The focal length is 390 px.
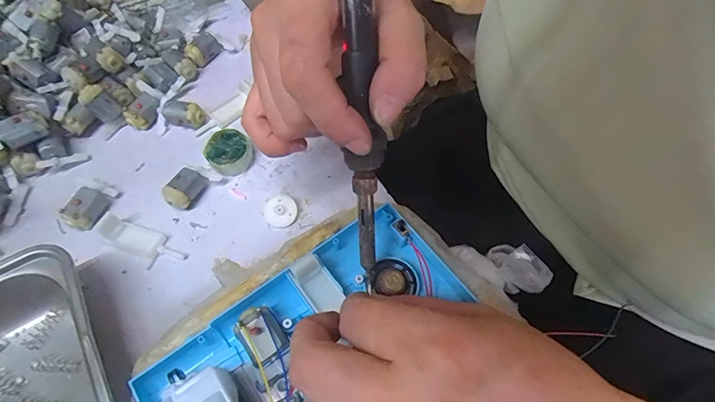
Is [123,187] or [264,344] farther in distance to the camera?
[123,187]

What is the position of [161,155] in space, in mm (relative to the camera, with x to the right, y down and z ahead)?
(-153, -36, 302)

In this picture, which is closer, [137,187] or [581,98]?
[581,98]

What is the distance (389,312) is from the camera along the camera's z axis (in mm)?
152

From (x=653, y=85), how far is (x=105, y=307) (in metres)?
0.315

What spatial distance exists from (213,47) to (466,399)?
336mm

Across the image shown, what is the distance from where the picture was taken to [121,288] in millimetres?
252

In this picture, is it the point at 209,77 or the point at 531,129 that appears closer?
the point at 531,129

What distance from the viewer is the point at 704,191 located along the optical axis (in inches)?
6.18

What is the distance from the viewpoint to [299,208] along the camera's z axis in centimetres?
27.9

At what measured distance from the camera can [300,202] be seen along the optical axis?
282 millimetres

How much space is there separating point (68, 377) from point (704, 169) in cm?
33.0

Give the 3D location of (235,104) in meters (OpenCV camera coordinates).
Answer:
(-0.101, -0.080, 0.321)

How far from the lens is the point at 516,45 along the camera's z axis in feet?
0.685

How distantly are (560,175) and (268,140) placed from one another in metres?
0.160

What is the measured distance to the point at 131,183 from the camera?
0.951ft

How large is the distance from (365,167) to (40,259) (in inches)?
7.57

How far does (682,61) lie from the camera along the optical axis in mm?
149

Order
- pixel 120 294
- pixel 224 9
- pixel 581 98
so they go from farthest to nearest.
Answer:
pixel 224 9
pixel 120 294
pixel 581 98

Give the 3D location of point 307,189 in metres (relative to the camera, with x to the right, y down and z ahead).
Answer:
(-0.037, -0.008, 0.290)

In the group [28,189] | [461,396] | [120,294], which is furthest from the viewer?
[28,189]

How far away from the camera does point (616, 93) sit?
172mm

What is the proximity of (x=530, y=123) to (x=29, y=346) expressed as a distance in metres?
0.317
